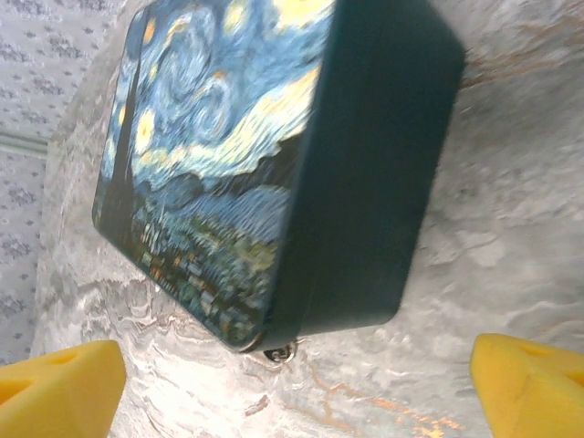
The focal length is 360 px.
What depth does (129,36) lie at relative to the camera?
0.205 m

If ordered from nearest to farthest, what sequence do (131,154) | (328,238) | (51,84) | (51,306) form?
(328,238)
(131,154)
(51,306)
(51,84)

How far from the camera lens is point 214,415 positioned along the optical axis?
227 millimetres

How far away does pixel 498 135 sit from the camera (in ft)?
0.420

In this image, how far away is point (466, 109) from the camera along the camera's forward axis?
137mm

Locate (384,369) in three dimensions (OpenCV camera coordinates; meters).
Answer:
(0.038, 0.063, 0.148)

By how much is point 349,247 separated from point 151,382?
0.848ft

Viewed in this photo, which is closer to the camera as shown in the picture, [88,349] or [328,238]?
[88,349]

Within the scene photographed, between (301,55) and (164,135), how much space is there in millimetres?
81

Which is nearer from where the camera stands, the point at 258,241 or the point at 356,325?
the point at 258,241

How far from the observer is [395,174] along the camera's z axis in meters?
0.121

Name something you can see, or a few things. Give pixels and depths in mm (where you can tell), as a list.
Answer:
- silver ring (284, 351)
- box (365, 182): 111 mm

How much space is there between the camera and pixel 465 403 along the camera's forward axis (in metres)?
0.125

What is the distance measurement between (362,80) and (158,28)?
0.125 metres

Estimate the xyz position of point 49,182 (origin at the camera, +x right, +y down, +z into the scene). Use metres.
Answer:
(-0.486, -0.073, 0.704)

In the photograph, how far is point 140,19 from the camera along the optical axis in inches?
7.69

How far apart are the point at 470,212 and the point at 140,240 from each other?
0.448 ft

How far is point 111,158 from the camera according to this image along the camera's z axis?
20.2 centimetres
